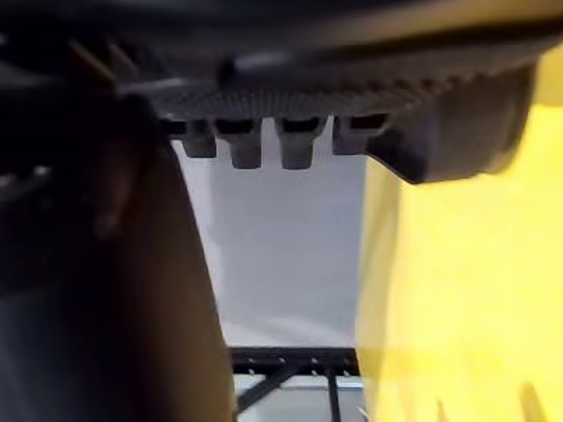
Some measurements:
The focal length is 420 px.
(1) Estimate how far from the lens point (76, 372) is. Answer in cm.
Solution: Approx. 4.9 cm
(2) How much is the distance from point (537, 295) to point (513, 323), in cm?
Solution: Approx. 2.3 cm
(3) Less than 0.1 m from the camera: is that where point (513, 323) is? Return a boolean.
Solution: False
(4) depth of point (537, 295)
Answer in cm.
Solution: Approx. 18.6 cm
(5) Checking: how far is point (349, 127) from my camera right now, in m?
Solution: Approx. 0.134 m
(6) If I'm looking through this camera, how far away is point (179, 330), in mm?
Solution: Approx. 65 mm
